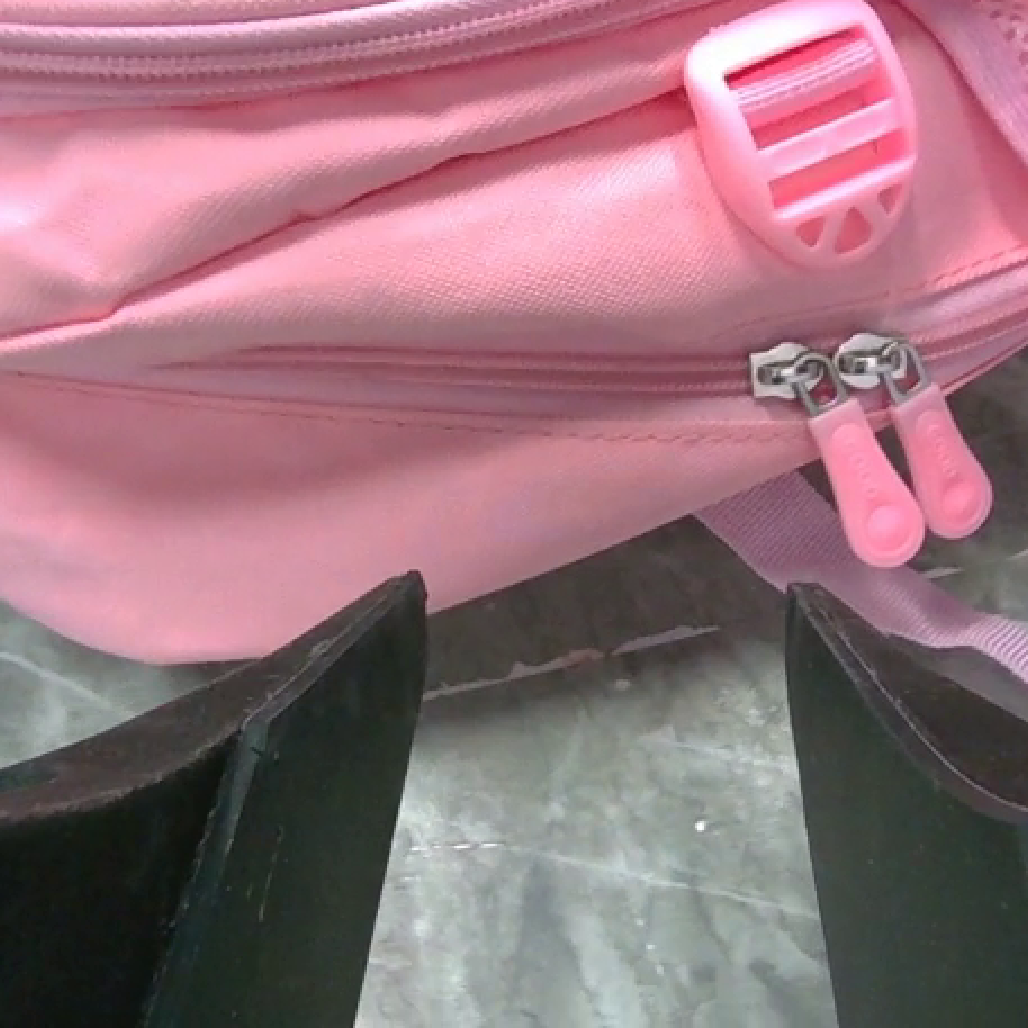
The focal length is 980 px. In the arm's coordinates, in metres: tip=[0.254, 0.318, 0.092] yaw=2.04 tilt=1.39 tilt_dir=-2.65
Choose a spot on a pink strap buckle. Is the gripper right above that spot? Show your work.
Pink strap buckle: at (797, 73)
Where the gripper would land: (665, 743)
Error right in the image ~ 0.035 m
Error up in the image ~ 0.067 m
Image right, in the arm's axes = (cos(yaw), sin(yaw)) = (cos(2.04), sin(2.04)) = (-0.452, 0.892)
Image up, in the arm's axes = (-sin(yaw), cos(yaw)) = (-0.892, -0.452)
Move = error right * image right + error up * image up = 0.035 * (-0.452, 0.892) + 0.067 * (-0.892, -0.452) = (-0.076, 0.001) m
Goal = tip + move = (0.254, 0.318) + (-0.076, 0.001) = (0.178, 0.319) m
Length of the move = sqrt((-0.076)**2 + 0.001**2) = 0.076 m
Lined up (within 0.02 m)? 0.076 >= 0.02, so no
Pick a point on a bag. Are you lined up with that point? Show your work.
Bag: at (253, 275)
Where the gripper would land: (665, 743)
Error right in the image ~ -0.048 m
Error up in the image ~ 0.041 m
Image right, in the arm's axes = (cos(yaw), sin(yaw)) = (cos(2.04), sin(2.04)) = (-0.452, 0.892)
Image up, in the arm's axes = (-sin(yaw), cos(yaw)) = (-0.892, -0.452)
Move = error right * image right + error up * image up = -0.048 * (-0.452, 0.892) + 0.041 * (-0.892, -0.452) = (-0.015, -0.061) m
Goal = tip + move = (0.254, 0.318) + (-0.015, -0.061) = (0.239, 0.257) m
Length of the move = sqrt((-0.015)**2 + (-0.061)**2) = 0.063 m
Lined up (within 0.02 m)? 0.063 >= 0.02, so no
